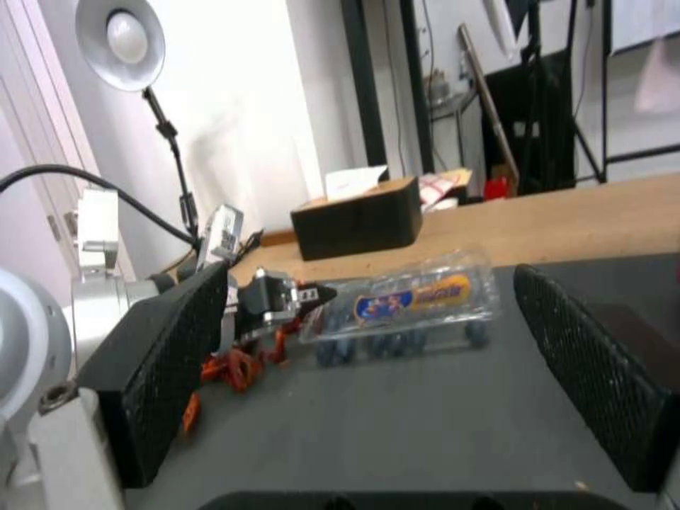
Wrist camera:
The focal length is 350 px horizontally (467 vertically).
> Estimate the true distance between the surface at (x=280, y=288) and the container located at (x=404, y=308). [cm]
13.6 centimetres
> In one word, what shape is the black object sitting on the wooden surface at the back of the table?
Rectangular
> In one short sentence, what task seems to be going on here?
Robot grippers seem to be handling a clear plastic package on a table.
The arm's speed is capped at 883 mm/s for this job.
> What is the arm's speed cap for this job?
883 mm/s
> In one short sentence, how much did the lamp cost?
The photo can't show what the lamp cost.
